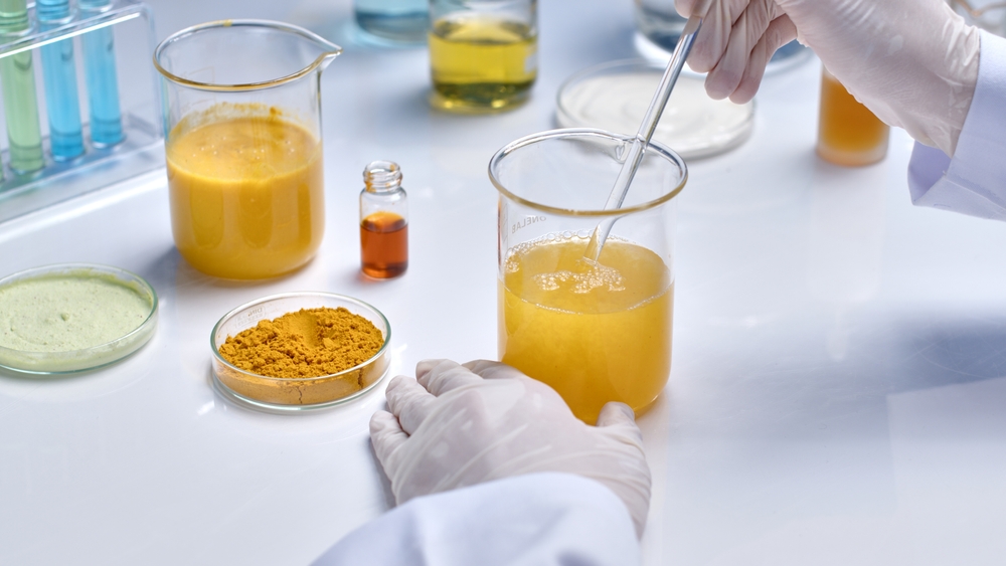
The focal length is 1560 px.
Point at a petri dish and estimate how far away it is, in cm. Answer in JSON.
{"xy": [632, 100], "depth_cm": 82.3}
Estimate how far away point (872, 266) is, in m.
0.688
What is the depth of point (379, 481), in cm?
56.4
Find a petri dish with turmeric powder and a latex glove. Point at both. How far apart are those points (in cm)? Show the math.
Petri dish with turmeric powder: pixel (299, 352), depth ≈ 60.4 cm
Latex glove: pixel (501, 434), depth ≈ 52.8 cm
Difference in the image plane ≈ 8.2 cm
Depth difference = 60.4 - 52.8 = 7.6 cm
Distance = sqrt(difference in the image plane^2 + depth difference^2) = sqrt(8.2^2 + 7.6^2) = 11.2 cm
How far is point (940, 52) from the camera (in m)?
0.624
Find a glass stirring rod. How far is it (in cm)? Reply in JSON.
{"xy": [644, 134], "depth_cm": 59.6}
